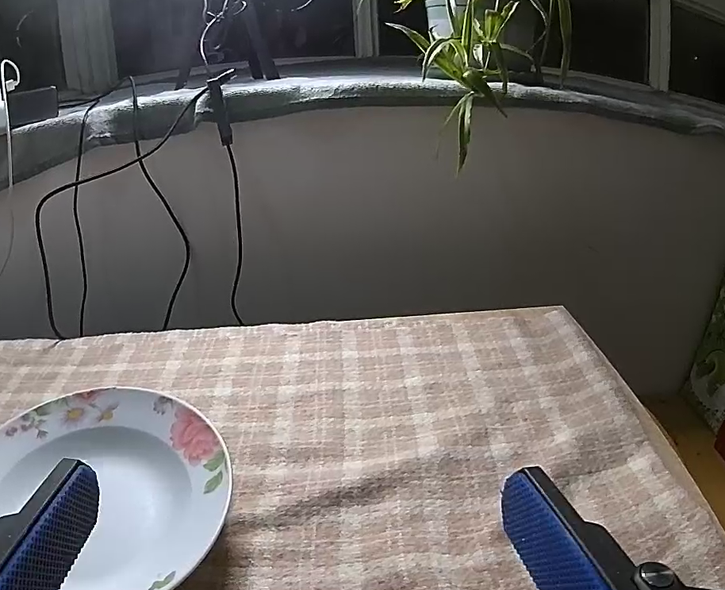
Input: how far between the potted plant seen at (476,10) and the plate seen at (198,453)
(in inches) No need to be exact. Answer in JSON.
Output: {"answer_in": 17}
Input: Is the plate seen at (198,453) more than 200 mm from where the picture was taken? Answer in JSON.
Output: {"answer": true}
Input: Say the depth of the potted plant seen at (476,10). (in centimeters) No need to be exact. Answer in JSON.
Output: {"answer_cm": 40}
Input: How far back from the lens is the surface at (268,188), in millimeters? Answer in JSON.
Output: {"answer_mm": 501}
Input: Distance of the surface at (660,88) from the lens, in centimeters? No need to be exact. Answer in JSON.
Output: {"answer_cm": 119}
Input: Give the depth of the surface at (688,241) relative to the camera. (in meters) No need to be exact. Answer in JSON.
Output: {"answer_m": 0.57}
